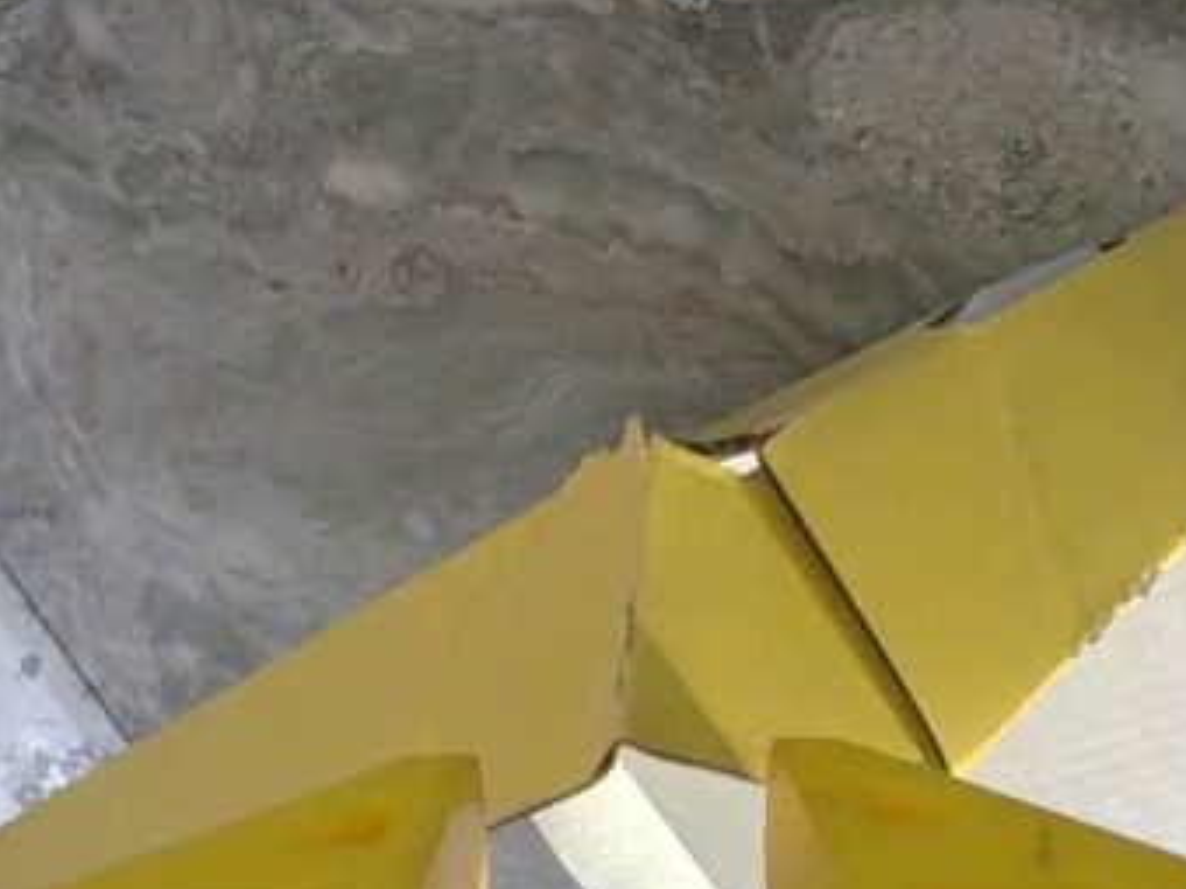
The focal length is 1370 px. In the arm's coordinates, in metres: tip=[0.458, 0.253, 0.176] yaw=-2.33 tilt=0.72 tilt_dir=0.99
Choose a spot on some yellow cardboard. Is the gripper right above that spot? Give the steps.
Yellow cardboard: at (963, 495)
Going straight down, the gripper lands at: (731, 708)
Error right in the image ~ -0.002 m
Error up in the image ~ -0.008 m (measured in the arm's xy plane; from this camera angle, the point appears above the landing spot)
Image right, in the arm's axes = (cos(yaw), sin(yaw)) = (cos(-2.33), sin(-2.33)) = (-0.688, -0.725)
Image up, in the arm's axes = (-sin(yaw), cos(yaw)) = (0.725, -0.688)
Move = error right * image right + error up * image up = -0.002 * (-0.688, -0.725) + (-0.008) * (0.725, -0.688) = (-0.004, 0.007) m
New position = tip + move = (0.458, 0.253) + (-0.004, 0.007) = (0.454, 0.260) m
Length of the move = sqrt((-0.004)**2 + 0.007**2) = 0.008 m
Lined up (within 0.02 m)? 0.008 < 0.02, so yes
